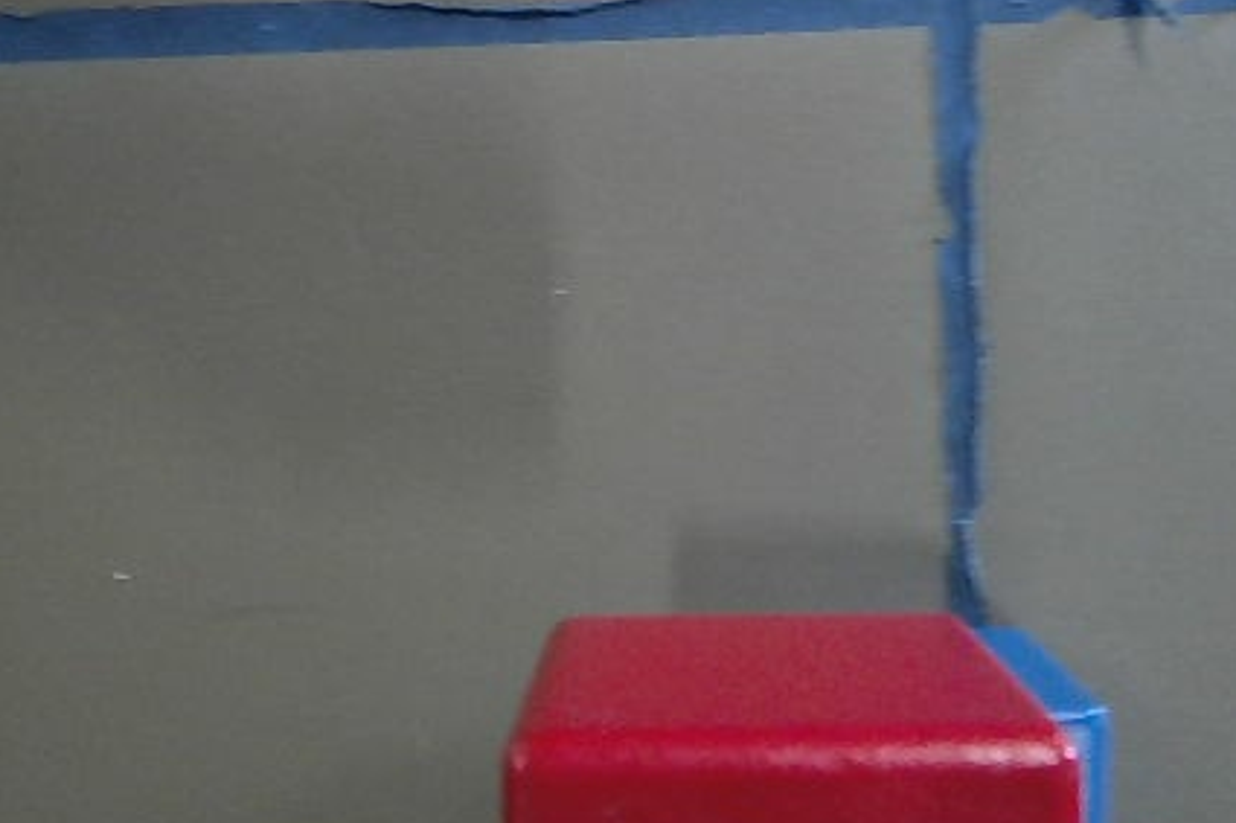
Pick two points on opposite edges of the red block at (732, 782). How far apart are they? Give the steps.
Real size ≈ 6.5 cm
Endpoints: (507, 782), (1077, 782)
Size in the image = 1077 − 507 = 570 px
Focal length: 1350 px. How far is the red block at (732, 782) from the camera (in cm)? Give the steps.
Distance from the camera = focal length × real size ÷ size in the image = 1350 × 6.5 ÷ 570 = 15.4 cm
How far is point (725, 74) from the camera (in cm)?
27.4
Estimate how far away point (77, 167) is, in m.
0.27
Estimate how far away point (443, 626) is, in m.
0.27
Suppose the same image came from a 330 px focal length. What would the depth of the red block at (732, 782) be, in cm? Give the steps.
Distance from the camera = focal length × real size ÷ size in the image = 330 × 6.5 ÷ 570 = 3.8 cm
